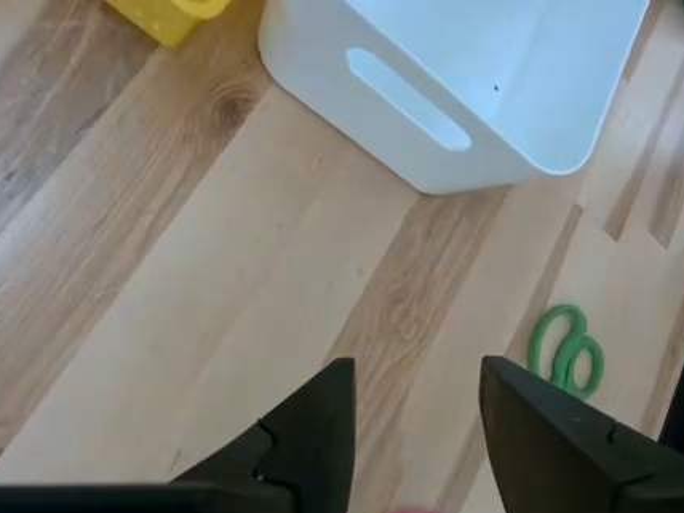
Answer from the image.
> Along the line the hand is pointing, how far ahead of the fingertips does the white bin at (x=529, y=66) lie? Round it.
22cm
> Using the camera on my hand, how far up or down is the white bin from where I point? Round it.
up 8cm
> what's the side-to-side gap from the fingers to the white bin
Round it.
right 7cm
